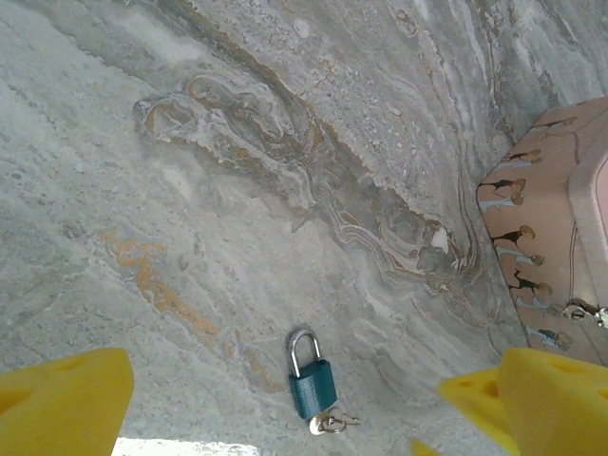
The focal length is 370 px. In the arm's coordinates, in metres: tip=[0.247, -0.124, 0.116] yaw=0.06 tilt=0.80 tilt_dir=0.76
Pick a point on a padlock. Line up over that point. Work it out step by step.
Padlock: pixel (311, 379)
Spot straight below the gripper: (175, 306)
Error right in the picture ≈ 0.072 m
Error up in the picture ≈ -0.047 m
Picture right, in the arm's axes = (cos(yaw), sin(yaw)) = (cos(0.06), sin(0.06)) = (0.998, 0.060)
Picture up, in the arm's axes = (-sin(yaw), cos(yaw)) = (-0.060, 0.998)
Move = error right · picture right + error up · picture up = 0.072 · (0.998, 0.060) + (-0.047) · (-0.060, 0.998) = (0.075, -0.043) m
New position = tip + move = (0.247, -0.124) + (0.075, -0.043) = (0.322, -0.167) m
Distance to move = √(0.075² + (-0.043)²) = 0.086 m
Lined up to begin with (within 0.02 m)? 0.086 ≥ 0.02, so no
